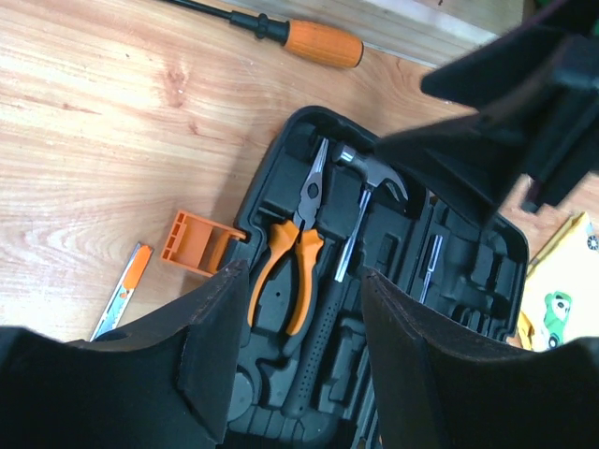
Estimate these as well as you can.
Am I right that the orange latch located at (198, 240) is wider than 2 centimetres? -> Yes.
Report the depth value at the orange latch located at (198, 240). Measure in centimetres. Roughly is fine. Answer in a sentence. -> The estimated depth of the orange latch located at (198, 240) from the camera is 25 centimetres.
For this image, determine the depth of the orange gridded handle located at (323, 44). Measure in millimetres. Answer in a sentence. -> Measured from the camera, the orange gridded handle located at (323, 44) is 276 millimetres away.
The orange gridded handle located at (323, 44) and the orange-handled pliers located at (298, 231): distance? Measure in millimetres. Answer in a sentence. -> Going straight from the orange gridded handle located at (323, 44) to the orange-handled pliers located at (298, 231) covers 144 millimetres.
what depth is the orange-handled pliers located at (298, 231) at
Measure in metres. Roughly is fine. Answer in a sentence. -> In camera coordinates, the orange-handled pliers located at (298, 231) has a depth of 0.26 metres.
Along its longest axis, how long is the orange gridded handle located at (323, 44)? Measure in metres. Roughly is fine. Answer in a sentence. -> The physical length of the orange gridded handle located at (323, 44) comes to roughly 0.06 metres.
